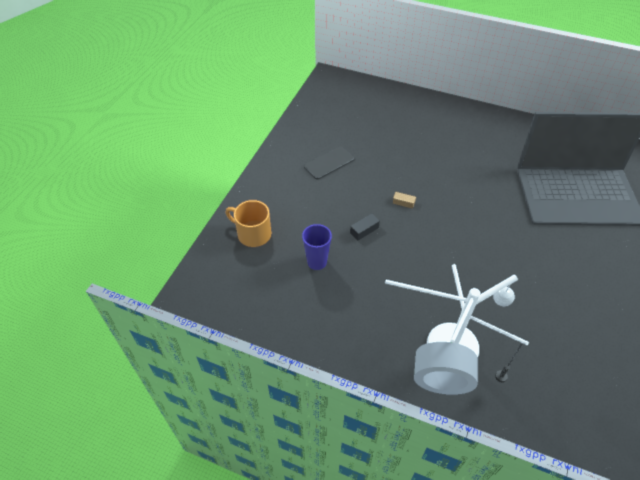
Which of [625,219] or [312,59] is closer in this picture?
[625,219]

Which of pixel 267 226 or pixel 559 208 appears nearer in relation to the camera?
pixel 267 226

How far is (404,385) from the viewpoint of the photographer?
3.884ft

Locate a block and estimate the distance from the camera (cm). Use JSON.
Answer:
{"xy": [404, 200], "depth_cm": 148.4}

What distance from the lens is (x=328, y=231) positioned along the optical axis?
1311 millimetres

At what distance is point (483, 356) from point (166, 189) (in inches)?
71.29

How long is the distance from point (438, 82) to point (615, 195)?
641 millimetres

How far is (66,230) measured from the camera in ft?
7.99

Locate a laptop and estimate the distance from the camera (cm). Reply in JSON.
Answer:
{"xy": [579, 169], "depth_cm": 157.0}

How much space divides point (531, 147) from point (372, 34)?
62.1 cm

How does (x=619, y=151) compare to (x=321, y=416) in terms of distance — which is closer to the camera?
(x=321, y=416)

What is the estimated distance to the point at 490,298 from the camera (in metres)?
1.32

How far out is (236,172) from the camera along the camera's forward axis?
8.715 feet

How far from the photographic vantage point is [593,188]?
1524mm

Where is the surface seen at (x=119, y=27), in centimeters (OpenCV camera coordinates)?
(-125.2, -132.7, 343.5)

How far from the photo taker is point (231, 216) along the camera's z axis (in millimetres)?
1435

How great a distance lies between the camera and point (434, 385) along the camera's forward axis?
3.259 feet

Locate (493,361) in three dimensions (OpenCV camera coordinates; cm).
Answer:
(38.4, 26.9, 121.9)

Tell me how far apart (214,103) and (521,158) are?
6.229ft
